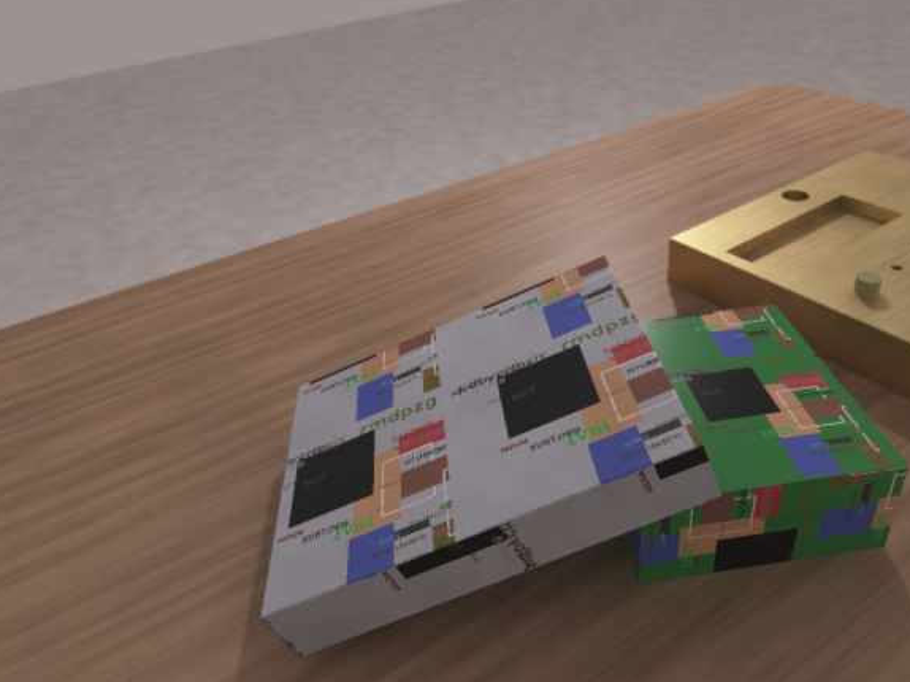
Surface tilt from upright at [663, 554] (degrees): 0°
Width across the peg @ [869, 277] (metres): 0.012 metres
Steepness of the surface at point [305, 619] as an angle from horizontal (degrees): 90°
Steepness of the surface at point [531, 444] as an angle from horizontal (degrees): 19°
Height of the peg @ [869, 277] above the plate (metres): 0.009 metres
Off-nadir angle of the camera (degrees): 56°
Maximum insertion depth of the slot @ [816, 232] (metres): 0.009 metres
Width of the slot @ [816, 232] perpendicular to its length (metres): 0.042 metres
